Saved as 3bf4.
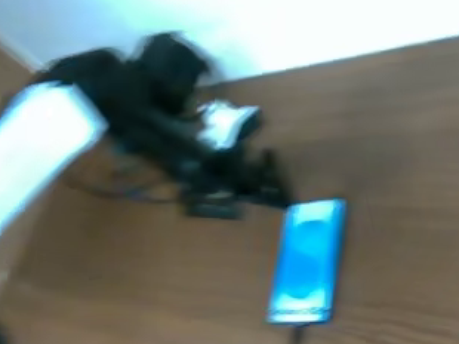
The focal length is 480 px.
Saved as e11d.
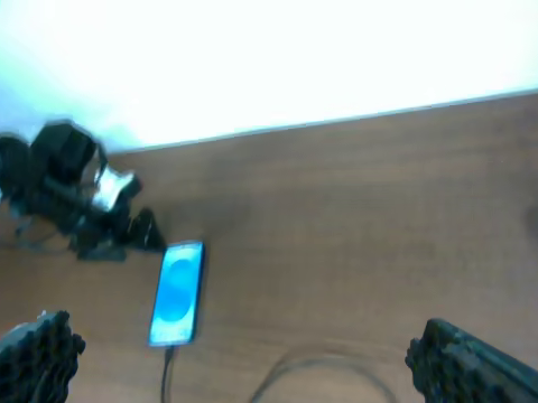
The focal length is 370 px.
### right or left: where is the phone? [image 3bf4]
Right.

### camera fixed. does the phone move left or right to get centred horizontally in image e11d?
Right.

